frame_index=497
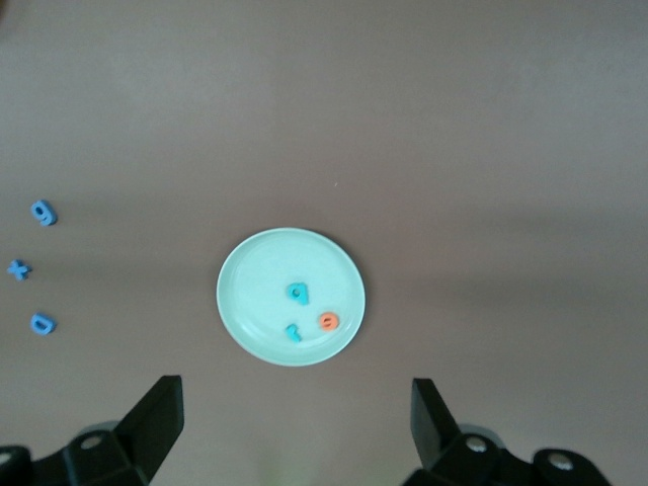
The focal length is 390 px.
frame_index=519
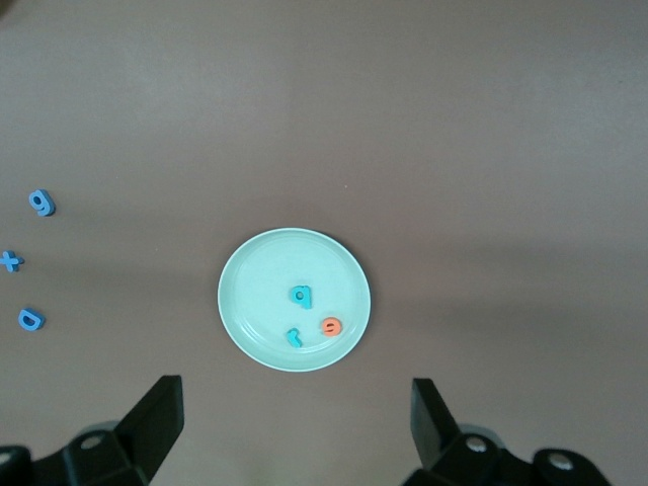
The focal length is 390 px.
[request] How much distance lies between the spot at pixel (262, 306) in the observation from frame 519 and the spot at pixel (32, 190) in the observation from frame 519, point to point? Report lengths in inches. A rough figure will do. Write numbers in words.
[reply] fourteen inches
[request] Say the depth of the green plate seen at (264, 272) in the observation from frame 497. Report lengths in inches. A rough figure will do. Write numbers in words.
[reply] twenty-one inches
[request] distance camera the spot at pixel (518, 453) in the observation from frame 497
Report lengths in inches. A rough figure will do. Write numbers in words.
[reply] twenty-three inches
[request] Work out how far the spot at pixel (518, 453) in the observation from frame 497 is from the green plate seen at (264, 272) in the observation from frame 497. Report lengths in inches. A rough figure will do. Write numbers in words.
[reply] eighteen inches
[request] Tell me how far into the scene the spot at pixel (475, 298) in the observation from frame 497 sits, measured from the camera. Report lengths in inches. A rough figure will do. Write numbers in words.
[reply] twenty inches
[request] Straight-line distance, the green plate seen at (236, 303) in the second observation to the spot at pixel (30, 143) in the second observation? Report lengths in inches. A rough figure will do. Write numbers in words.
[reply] thirteen inches
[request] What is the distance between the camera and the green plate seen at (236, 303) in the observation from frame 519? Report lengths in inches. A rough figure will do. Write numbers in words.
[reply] twenty-one inches
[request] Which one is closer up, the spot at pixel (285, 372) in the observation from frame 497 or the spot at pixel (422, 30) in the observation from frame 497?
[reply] the spot at pixel (422, 30) in the observation from frame 497
